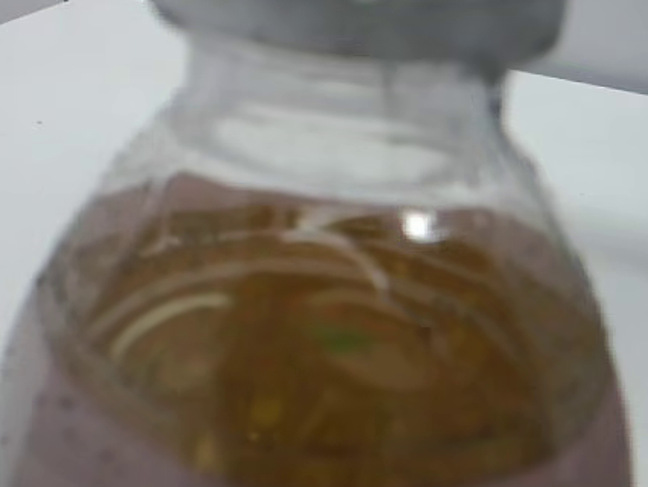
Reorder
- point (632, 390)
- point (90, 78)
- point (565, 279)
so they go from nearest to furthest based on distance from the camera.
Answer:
point (632, 390) → point (565, 279) → point (90, 78)

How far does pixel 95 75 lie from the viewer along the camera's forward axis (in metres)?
0.553

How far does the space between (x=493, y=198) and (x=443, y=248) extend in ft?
0.216

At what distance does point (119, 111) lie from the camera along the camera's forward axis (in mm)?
503

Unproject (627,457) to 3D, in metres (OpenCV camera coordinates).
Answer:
(0.112, 0.079, 0.289)

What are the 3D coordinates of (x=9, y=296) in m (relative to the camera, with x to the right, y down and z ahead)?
(-0.140, 0.023, 0.328)

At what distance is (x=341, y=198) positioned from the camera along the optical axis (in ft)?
1.378

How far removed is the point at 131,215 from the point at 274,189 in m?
0.081

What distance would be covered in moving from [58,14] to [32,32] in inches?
2.28

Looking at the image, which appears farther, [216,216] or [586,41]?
[586,41]

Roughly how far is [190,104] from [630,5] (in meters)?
0.354

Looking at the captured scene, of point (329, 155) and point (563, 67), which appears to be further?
point (563, 67)

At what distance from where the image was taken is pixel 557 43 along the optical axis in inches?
25.04

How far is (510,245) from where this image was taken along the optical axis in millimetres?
403

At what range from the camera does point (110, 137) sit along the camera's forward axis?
469 mm

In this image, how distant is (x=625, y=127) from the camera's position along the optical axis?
1.822 ft

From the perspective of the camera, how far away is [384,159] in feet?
1.524

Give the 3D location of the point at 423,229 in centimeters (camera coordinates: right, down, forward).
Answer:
(5.4, -0.8, 40.8)

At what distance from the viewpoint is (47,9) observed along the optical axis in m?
0.672

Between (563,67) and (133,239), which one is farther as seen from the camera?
(563,67)

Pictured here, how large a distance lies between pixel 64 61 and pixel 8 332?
0.327 m

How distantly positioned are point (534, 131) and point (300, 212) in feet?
0.706

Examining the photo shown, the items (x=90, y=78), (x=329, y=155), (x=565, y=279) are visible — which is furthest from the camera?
(x=90, y=78)
